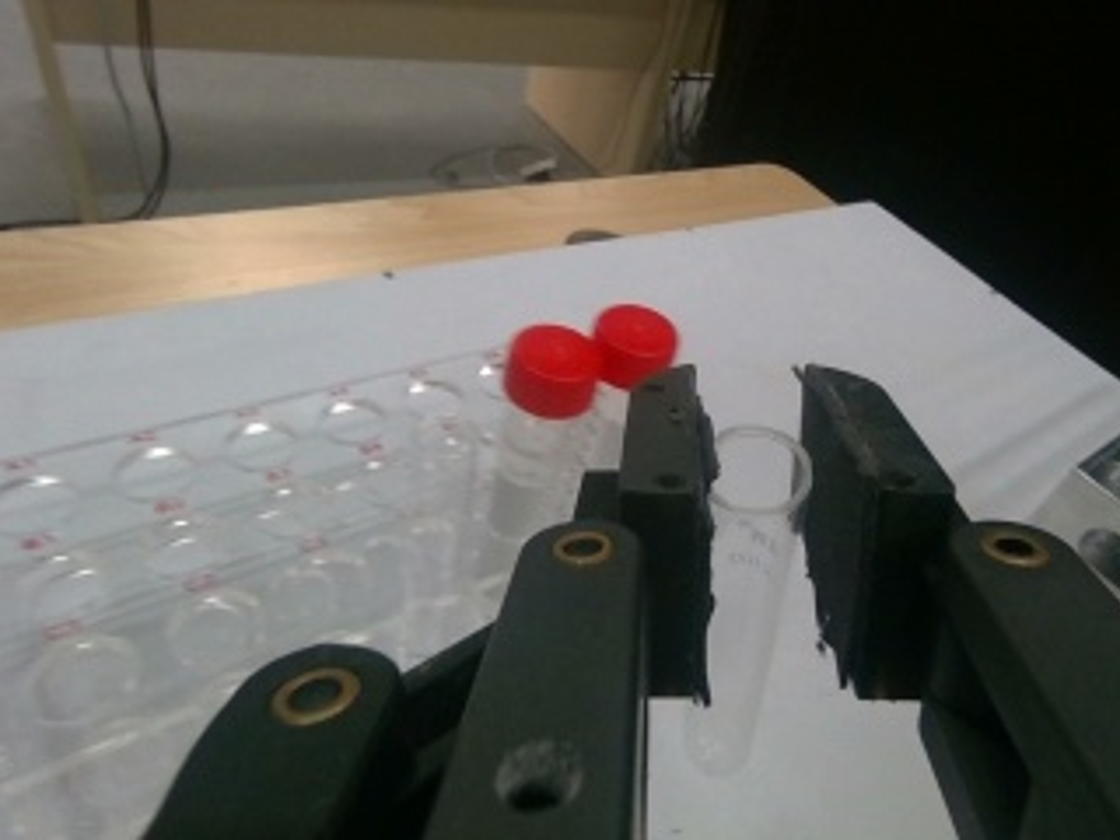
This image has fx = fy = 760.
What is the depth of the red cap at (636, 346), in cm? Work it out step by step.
Actual span ≈ 1.8 cm
Edges: (600, 346), (677, 346)
Apparent span = 677 - 600 = 77 px
Depth = focal length · actual span / apparent span = 760 · 1.8 / 77 = 17.8 cm
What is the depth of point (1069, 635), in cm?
6.0
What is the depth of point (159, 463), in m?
0.186
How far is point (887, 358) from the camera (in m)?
0.447
